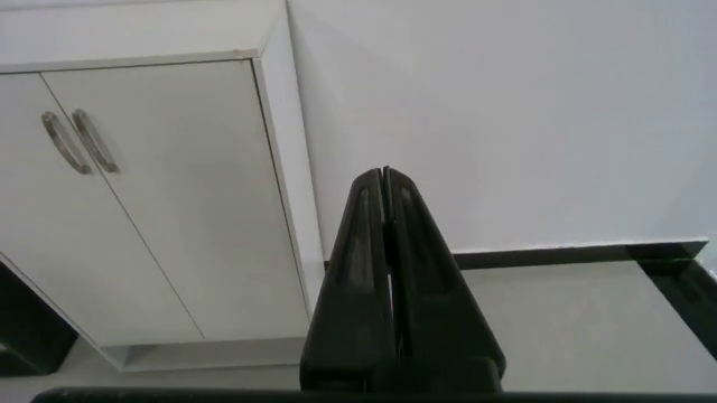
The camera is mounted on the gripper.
lens-to-surface at (x=288, y=22) distance: 67.2 cm.
the surface at (x=46, y=373) z-depth: 94.1 cm.
point-to-point distance the surface at (x=46, y=373)–the surface at (x=288, y=22): 104.9 cm.
